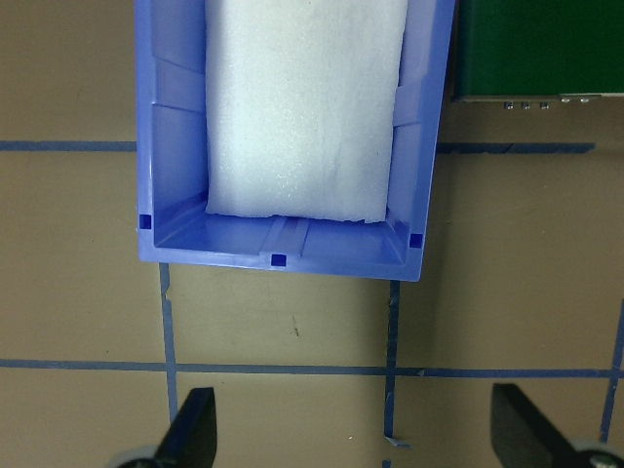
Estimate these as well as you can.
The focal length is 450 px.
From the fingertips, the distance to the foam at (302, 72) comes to 29.7 centimeters.
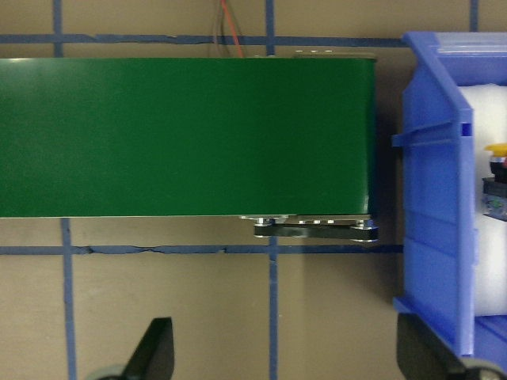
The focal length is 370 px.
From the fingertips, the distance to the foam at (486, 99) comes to 37.1 centimeters.
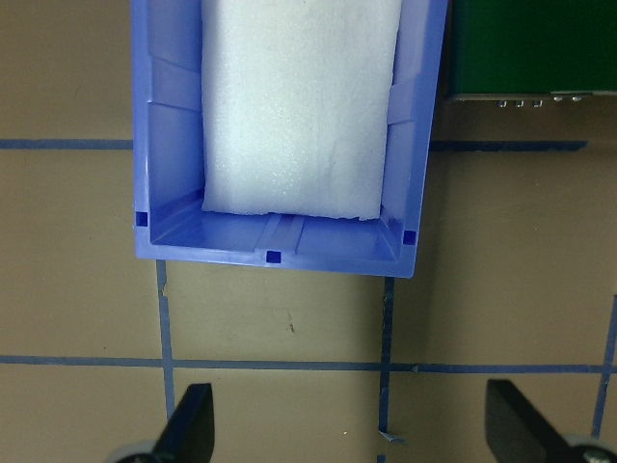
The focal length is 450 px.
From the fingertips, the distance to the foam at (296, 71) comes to 29.7 centimeters.
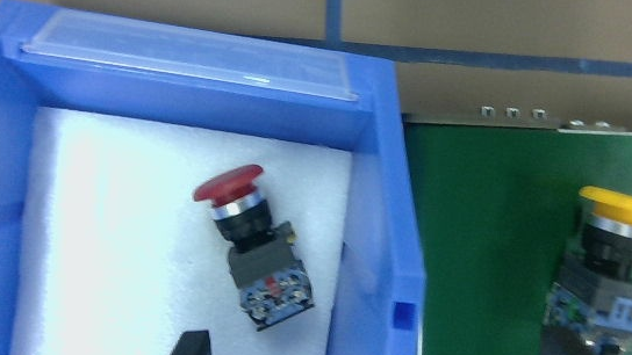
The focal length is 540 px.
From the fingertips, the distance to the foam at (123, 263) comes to 17.3 centimeters.
